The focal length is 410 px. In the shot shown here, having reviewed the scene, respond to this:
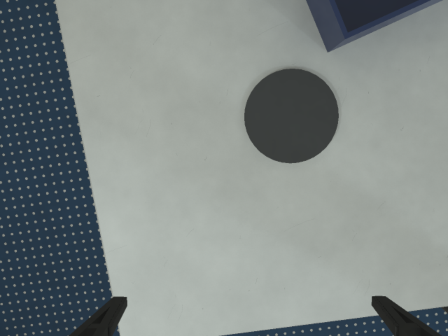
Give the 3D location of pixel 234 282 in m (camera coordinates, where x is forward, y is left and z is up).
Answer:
(0.428, -0.011, -0.119)

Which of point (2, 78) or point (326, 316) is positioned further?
point (2, 78)

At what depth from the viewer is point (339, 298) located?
0.43m

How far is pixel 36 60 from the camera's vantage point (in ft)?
4.23

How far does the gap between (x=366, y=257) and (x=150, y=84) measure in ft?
0.92

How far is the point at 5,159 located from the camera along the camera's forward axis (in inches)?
52.36

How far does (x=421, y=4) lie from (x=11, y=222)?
4.506 ft

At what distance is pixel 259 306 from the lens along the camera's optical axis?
0.43 m

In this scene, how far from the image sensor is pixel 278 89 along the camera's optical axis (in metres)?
0.40

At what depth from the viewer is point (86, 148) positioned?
417mm

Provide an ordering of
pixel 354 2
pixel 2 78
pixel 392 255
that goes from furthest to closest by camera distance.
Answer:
pixel 2 78 > pixel 392 255 > pixel 354 2

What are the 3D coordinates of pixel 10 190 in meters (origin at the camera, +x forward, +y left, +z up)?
(1.342, 0.698, -0.074)

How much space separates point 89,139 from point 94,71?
0.222 ft

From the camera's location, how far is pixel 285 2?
0.39 meters

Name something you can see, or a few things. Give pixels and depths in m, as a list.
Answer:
- coaster (291, 115): 0.402 m

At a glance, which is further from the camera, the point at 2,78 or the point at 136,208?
the point at 2,78

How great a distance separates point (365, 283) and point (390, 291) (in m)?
0.03

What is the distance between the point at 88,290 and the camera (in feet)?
4.50
